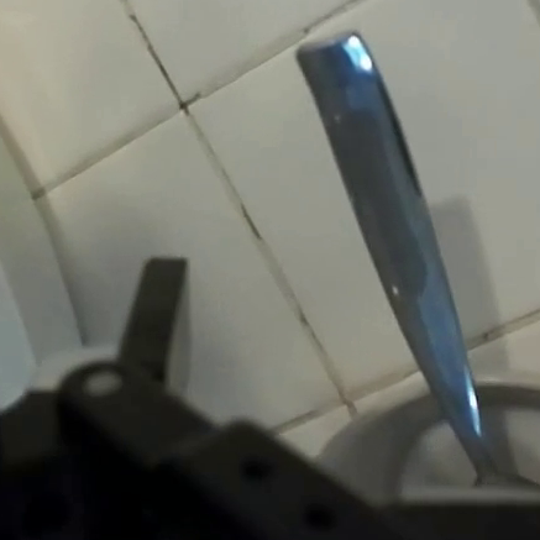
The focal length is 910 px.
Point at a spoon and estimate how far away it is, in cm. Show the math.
Pixel: (379, 193)
Endpoints: (380, 282), (443, 259)
Span in the image = sqrt((443 - 380)**2 + (282 - 259)**2) = 67 px
True span ~ 1.5 cm
Depth = focal length * true span / span in the image = 910 * 1.5 / 67 = 20.4 cm
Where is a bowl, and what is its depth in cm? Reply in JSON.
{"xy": [365, 441], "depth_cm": 30.1}
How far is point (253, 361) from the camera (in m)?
0.31
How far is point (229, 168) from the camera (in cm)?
29.9
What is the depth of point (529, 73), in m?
0.27
